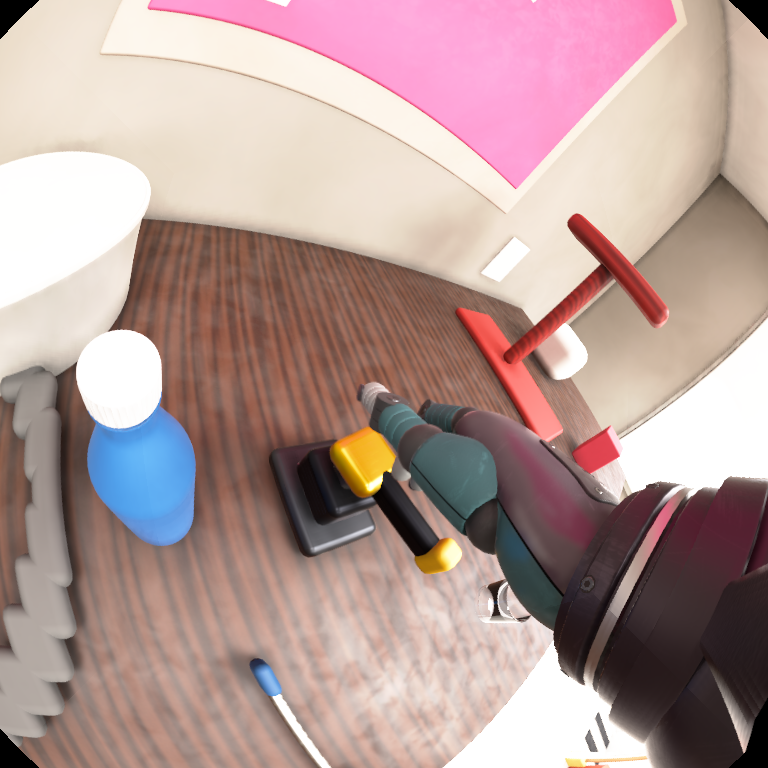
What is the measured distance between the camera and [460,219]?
2.492ft

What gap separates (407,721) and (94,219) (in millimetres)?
620

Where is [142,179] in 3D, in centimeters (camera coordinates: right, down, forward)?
(-31.3, -26.5, 25.3)

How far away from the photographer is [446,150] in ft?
1.790

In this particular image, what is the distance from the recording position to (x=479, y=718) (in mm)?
218

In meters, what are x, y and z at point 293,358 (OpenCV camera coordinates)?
(-0.127, -0.036, 0.424)

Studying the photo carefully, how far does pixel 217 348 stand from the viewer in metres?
0.359

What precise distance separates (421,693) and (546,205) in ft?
3.962

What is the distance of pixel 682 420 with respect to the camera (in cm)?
128.5

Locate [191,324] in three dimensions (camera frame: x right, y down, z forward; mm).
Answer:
(-256, -79, 354)

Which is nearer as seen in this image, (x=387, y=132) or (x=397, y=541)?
(x=397, y=541)

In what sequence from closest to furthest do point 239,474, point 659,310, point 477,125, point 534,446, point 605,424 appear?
point 534,446, point 239,474, point 659,310, point 477,125, point 605,424

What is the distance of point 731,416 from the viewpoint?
3.315ft

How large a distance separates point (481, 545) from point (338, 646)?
26.5cm

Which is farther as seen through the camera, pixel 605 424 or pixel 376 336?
pixel 605 424

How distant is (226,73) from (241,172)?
0.198m

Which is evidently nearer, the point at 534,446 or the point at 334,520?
the point at 534,446

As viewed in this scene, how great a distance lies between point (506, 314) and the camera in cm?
115.1

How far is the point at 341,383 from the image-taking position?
1.467 feet

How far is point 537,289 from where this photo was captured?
50.82 inches

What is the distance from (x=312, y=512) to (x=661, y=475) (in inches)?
86.93

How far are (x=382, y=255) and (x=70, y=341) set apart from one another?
0.723 meters

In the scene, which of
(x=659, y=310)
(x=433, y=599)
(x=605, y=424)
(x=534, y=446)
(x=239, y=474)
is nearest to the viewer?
(x=534, y=446)
